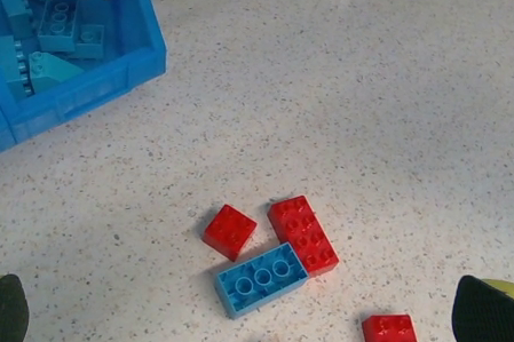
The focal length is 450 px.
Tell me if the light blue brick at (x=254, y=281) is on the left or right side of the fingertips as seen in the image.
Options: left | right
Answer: right
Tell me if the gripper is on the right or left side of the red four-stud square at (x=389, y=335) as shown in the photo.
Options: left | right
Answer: left
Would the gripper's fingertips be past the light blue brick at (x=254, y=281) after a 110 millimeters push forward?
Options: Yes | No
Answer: No
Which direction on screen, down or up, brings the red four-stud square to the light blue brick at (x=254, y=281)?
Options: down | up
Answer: up
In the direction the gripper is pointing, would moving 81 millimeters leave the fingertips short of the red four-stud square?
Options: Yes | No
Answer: Yes
